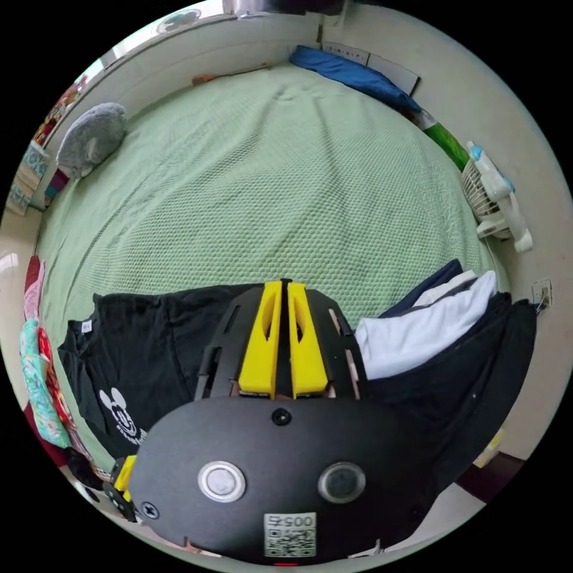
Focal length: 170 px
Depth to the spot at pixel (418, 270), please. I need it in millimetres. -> 210 millimetres
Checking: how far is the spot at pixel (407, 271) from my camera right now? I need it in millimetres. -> 210 millimetres
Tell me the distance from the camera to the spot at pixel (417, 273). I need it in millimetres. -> 209 millimetres
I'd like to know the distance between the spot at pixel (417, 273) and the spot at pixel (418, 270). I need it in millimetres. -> 7 millimetres
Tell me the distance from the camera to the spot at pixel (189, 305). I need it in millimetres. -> 198 millimetres
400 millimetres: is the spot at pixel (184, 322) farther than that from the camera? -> nope
